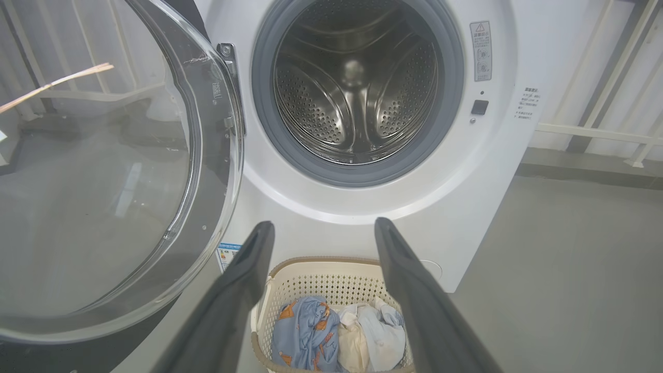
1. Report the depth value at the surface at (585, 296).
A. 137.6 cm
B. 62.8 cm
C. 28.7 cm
B. 62.8 cm
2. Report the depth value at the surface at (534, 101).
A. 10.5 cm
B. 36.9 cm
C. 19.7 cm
B. 36.9 cm
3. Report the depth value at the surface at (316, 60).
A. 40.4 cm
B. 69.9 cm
A. 40.4 cm
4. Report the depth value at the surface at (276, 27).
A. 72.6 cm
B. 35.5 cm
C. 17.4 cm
B. 35.5 cm
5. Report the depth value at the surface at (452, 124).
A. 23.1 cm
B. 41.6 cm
B. 41.6 cm
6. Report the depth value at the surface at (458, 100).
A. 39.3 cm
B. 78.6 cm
A. 39.3 cm
